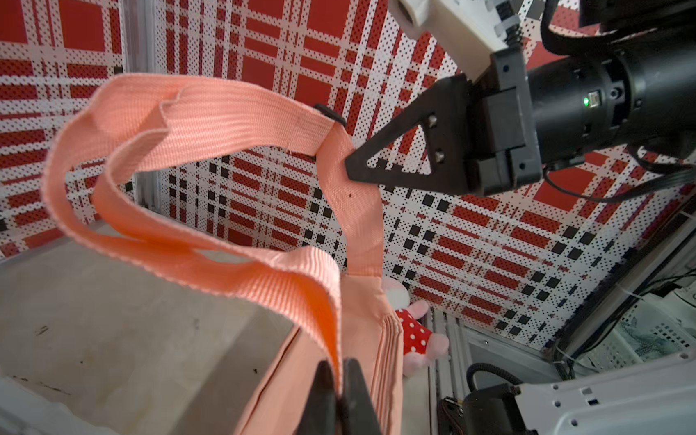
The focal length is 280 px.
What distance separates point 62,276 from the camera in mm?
433

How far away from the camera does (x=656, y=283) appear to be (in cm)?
49.4

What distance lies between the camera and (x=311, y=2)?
18.40 inches

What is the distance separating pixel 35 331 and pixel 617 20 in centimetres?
65.9

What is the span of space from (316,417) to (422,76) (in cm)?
50.6

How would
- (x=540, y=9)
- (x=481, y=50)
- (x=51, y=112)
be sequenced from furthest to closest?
(x=51, y=112) > (x=540, y=9) > (x=481, y=50)

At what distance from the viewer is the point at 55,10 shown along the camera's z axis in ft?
1.348

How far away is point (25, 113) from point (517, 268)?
911 mm

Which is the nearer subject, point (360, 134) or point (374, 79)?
point (374, 79)

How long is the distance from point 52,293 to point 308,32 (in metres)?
0.574

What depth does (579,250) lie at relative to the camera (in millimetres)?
535

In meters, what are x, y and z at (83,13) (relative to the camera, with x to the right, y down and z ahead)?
(-0.445, -0.321, 0.445)

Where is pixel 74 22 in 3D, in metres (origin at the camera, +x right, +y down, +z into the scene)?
(-0.454, -0.302, 0.437)

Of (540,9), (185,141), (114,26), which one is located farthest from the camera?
(114,26)

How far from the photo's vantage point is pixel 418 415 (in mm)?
435

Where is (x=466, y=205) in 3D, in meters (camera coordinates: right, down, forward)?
(0.228, -0.022, 0.546)

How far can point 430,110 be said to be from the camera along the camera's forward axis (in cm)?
17.7

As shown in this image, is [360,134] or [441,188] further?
[360,134]

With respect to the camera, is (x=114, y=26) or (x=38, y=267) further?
(x=114, y=26)

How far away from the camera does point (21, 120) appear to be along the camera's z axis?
0.422 metres

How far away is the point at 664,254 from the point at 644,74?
50.6 cm

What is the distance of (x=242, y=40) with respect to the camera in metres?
0.512

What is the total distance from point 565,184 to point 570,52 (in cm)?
39.5
